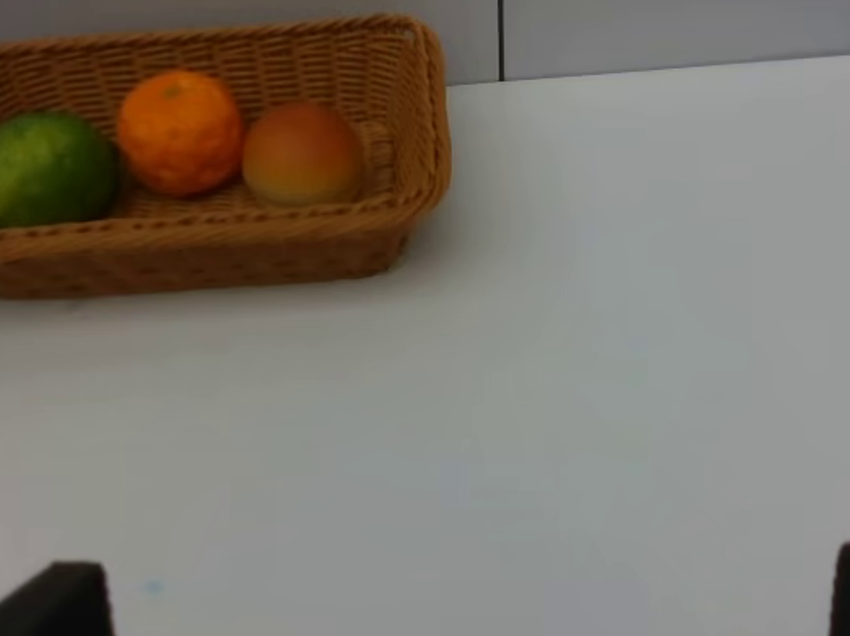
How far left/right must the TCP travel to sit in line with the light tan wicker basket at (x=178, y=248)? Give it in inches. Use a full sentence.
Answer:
Compared with the fingertips, the light tan wicker basket at (x=178, y=248) sits off to the side by 5.2 in to the left.
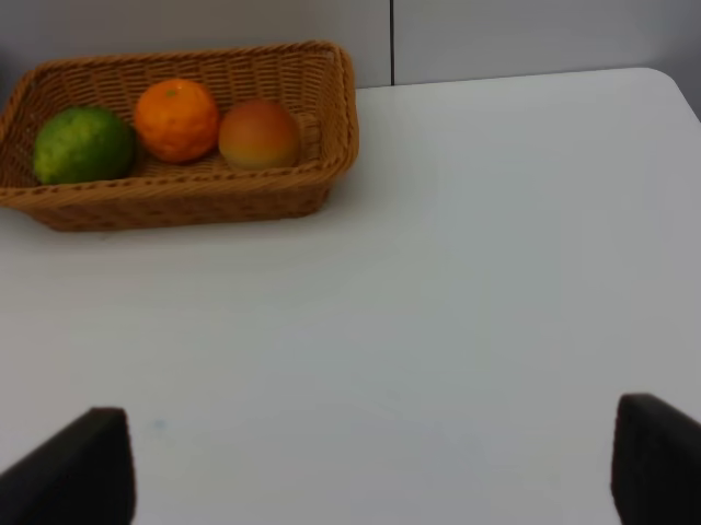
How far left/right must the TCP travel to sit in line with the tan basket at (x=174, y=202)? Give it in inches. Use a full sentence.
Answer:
Compared with the fingertips, the tan basket at (x=174, y=202) sits off to the side by 5.4 in to the left.
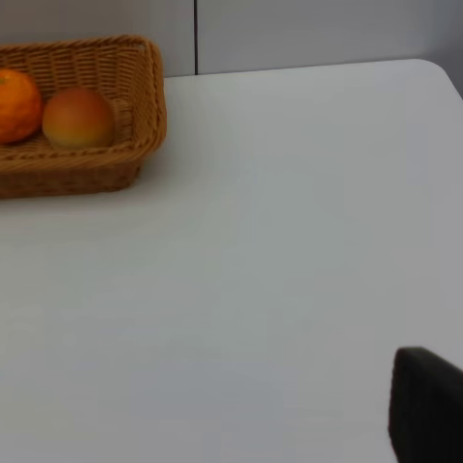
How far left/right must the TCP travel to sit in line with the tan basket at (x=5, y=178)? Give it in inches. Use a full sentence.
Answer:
Compared with the fingertips, the tan basket at (x=5, y=178) sits off to the side by 5.4 in to the left.
